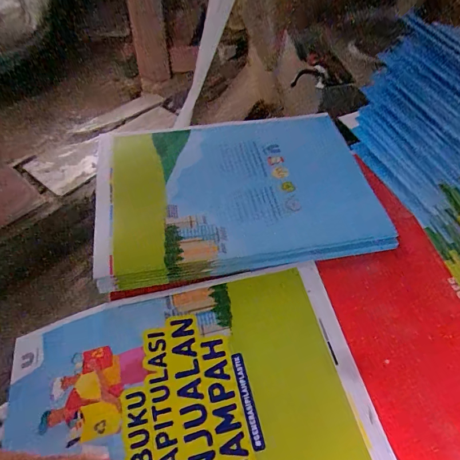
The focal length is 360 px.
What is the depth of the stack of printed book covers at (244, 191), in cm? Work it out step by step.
Edge pixels: (92, 260), (397, 231)
Real span: about 36.3 cm
Span in the image = sqrt((397 - 92)^2 + (260 - 231)^2) = 306 px
Depth = focal length * real span / span in the image = 360 * 36.3 / 306 = 42.7 cm
